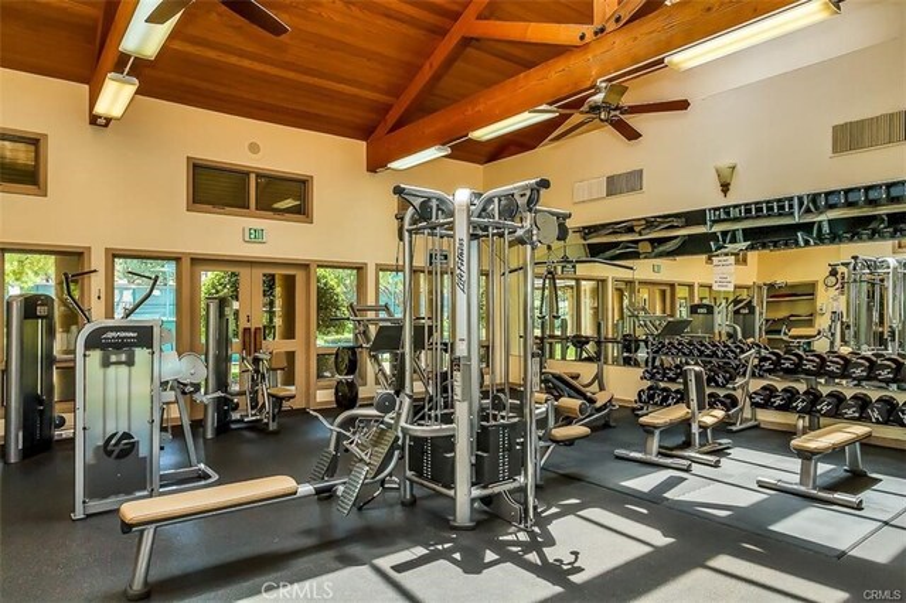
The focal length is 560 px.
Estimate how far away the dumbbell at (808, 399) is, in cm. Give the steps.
Endpoints: (814, 387), (797, 414)
Actual size ~ 31.4 cm
Size in pixels = sqrt((814 - 797)**2 + (414 - 387)**2) = 32 px
Distance from the camera = focal length * actual size / size in pixels = 560 * 31.4 / 32 = 549.5 cm
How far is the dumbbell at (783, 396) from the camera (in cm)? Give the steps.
Endpoints: (792, 386), (775, 410)
Actual size ~ 32.1 cm
Size in pixels = sqrt((792 - 775)**2 + (410 - 386)**2) = 29 px
Distance from the camera = focal length * actual size / size in pixels = 560 * 32.1 / 29 = 619.9 cm
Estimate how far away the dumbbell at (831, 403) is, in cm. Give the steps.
Endpoints: (837, 390), (822, 416)
Actual size ~ 30.1 cm
Size in pixels = sqrt((837 - 822)**2 + (416 - 390)**2) = 30 px
Distance from the camera = focal length * actual size / size in pixels = 560 * 30.1 / 30 = 561.9 cm
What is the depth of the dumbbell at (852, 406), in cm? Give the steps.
Endpoints: (838, 417), (871, 399)
Actual size ~ 37.5 cm
Size in pixels = sqrt((871 - 838)**2 + (417 - 399)**2) = 38 px
Distance from the camera = focal length * actual size / size in pixels = 560 * 37.5 / 38 = 552.6 cm
